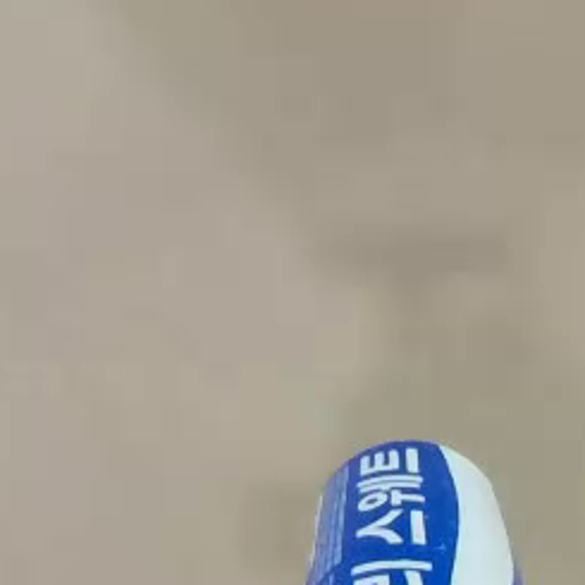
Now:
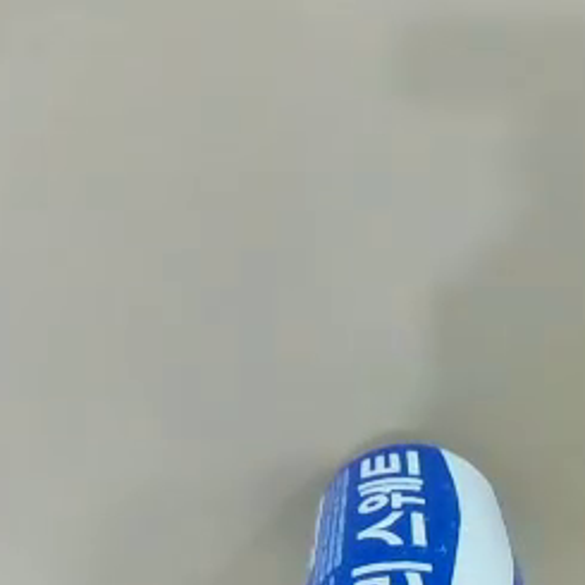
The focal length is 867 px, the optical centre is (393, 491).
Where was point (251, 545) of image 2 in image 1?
[396, 275]
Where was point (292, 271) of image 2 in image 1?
[451, 104]
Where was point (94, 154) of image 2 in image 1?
[333, 16]
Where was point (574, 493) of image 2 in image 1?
out of view
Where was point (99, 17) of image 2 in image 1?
out of view
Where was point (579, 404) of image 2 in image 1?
out of view
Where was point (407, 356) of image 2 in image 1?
[515, 164]
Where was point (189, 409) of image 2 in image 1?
[370, 178]
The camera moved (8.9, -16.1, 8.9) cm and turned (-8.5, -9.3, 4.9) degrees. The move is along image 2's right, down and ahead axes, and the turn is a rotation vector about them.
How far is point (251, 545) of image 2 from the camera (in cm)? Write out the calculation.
Match in image 1: (396, 275)
Lens distortion: small
Without the rotation = (396, 275) rotated by (8.5, 9.3, -4.9) degrees = (516, 123)
Parallax in y = 123 − 545 = -422 px
Pixels from centre = 123 − 491 = -368 px
Depth = (focal length × move down − pixels from centre × move ahead) ÷ parallax = (867 × (-16.1) − (-368) × 8.9) ÷ (-422) = (-13958.7 − (-3275.2)) ÷ (-422) = -10683.5 ÷ (-422) = 25.3 cm
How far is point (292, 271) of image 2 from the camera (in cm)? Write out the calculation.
Match in image 1: (451, 104)
Lens distortion: too large to triangulate
Depth by eye ≈ 22.2 cm
